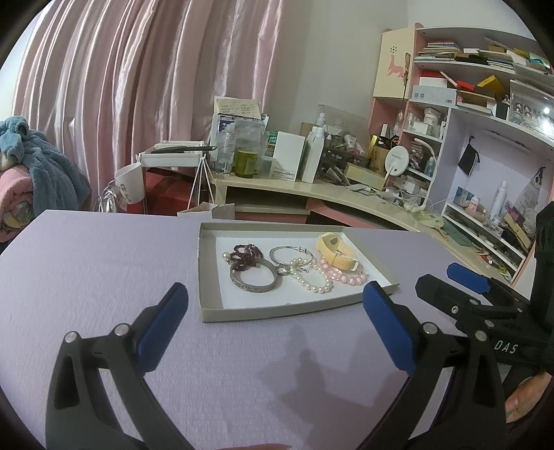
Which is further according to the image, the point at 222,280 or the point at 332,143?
the point at 332,143

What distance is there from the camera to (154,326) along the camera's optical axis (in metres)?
0.061

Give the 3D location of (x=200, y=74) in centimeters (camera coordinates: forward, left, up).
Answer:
(77.8, 36.3, 72.0)

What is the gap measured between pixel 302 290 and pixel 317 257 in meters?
0.098

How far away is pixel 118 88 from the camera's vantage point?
1.950 ft

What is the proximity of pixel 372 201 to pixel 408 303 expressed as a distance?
0.627 meters

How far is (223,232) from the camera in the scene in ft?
1.219

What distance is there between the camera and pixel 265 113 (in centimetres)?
91.0

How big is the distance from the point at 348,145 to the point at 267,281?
997mm

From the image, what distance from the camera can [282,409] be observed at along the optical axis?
0.456ft

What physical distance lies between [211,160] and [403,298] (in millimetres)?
727

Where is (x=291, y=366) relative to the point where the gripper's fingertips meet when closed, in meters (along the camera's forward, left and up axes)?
(0.053, -0.015, -0.109)

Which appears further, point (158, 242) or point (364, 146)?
point (364, 146)

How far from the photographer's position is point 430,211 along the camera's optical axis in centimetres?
82.9

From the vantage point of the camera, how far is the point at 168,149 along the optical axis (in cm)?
63.5

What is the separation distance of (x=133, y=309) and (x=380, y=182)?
1.117m

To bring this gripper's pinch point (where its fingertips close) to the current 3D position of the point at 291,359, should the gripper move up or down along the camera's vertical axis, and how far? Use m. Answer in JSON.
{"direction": "down", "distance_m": 0.105}

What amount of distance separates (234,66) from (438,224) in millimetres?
1190

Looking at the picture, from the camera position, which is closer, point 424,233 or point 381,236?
point 381,236

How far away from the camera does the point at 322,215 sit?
878 mm

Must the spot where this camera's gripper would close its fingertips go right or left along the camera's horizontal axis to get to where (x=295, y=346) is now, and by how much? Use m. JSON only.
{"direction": "right", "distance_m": 0.021}

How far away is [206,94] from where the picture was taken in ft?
2.764

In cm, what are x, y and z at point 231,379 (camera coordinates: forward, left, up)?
(15.9, 4.3, -14.4)

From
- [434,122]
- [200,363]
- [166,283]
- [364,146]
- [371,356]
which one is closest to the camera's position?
[200,363]

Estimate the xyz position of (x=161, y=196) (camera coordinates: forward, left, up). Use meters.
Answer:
(0.630, 0.380, 0.098)

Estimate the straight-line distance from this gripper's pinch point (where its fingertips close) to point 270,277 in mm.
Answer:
178

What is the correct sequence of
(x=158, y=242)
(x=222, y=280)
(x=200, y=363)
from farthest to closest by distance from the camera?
(x=158, y=242)
(x=222, y=280)
(x=200, y=363)
